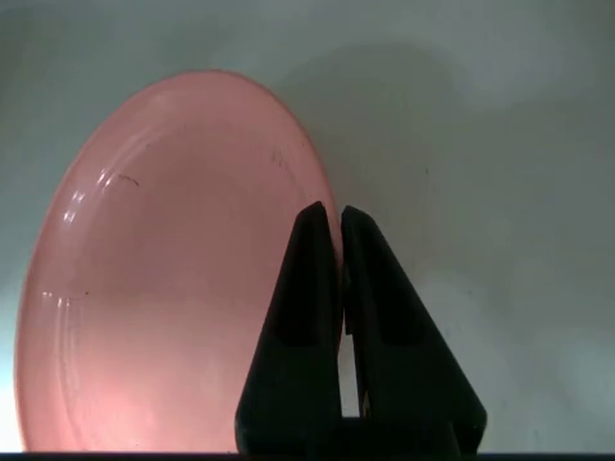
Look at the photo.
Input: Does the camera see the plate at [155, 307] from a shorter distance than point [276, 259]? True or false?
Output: false
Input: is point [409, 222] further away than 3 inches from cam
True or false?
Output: true
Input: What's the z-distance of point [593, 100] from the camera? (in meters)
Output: 0.172
